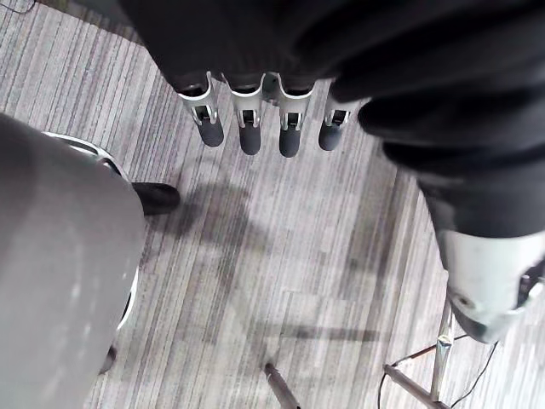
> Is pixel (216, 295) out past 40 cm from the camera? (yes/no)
Yes
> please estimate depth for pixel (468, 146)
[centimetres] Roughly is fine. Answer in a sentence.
I'd estimate 6 cm.
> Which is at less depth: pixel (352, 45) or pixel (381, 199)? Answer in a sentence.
Pixel (352, 45) sits closer.
